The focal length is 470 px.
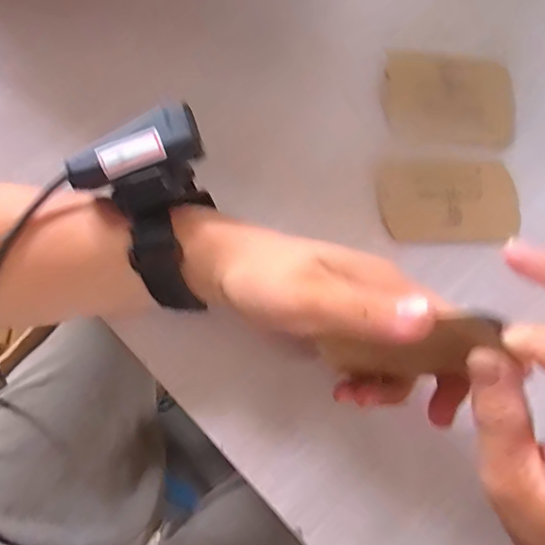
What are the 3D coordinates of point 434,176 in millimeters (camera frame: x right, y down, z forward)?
(113, -67, 331)

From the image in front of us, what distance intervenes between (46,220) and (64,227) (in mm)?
10

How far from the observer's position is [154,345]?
0.971 feet

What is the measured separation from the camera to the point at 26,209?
0.830 feet

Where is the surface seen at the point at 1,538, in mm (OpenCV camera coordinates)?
(-244, 240, 427)

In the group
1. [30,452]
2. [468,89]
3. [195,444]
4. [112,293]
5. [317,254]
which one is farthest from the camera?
[195,444]

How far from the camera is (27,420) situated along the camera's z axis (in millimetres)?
468

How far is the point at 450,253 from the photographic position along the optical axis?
12.62 inches

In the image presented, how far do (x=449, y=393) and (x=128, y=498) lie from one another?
1.337 ft

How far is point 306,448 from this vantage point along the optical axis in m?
0.291

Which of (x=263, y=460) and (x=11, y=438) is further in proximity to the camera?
(x=11, y=438)

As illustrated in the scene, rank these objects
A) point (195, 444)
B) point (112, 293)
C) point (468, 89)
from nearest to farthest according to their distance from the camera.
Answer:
1. point (112, 293)
2. point (468, 89)
3. point (195, 444)

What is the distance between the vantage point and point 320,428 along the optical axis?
29.4cm

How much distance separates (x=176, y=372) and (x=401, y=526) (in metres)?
0.163

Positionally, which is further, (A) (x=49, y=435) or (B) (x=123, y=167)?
(A) (x=49, y=435)

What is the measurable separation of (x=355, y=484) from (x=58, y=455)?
30.8cm

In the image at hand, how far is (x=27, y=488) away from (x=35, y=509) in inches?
0.86

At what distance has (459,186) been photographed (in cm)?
33.1

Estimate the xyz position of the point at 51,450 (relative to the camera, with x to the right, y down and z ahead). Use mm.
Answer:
(-211, 170, 452)

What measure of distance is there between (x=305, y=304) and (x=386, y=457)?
137mm

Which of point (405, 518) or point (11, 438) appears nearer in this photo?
point (405, 518)

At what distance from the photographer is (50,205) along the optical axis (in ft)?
0.842

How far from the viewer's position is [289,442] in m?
0.291
